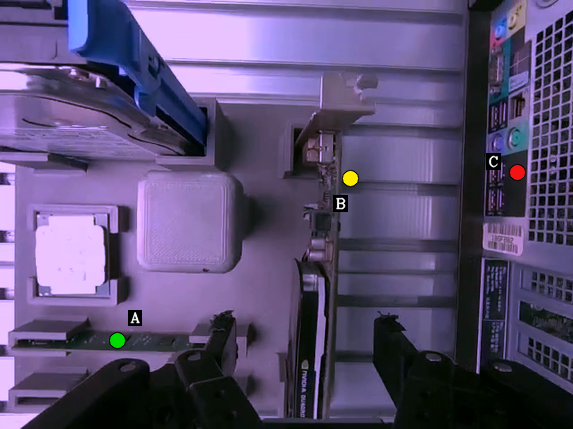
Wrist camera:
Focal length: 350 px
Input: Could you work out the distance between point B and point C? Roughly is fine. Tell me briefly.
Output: Around 99 mm.
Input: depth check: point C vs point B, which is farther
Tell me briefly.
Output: Probably point B.
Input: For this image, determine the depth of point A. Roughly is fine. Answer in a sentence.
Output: It's 224 mm away.
